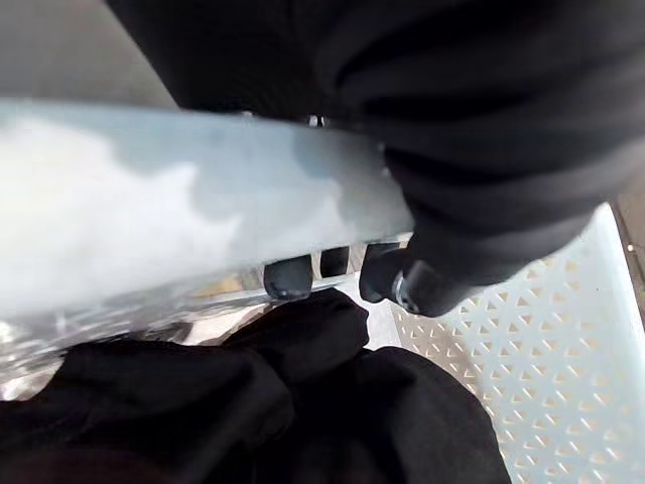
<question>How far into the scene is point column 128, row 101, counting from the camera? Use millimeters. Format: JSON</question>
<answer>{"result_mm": 199}</answer>
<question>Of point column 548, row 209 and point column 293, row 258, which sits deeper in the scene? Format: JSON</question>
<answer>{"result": "point column 293, row 258"}</answer>
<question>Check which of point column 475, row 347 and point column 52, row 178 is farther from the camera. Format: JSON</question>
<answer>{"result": "point column 475, row 347"}</answer>
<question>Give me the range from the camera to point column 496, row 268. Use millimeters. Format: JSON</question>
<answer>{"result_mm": 64}</answer>
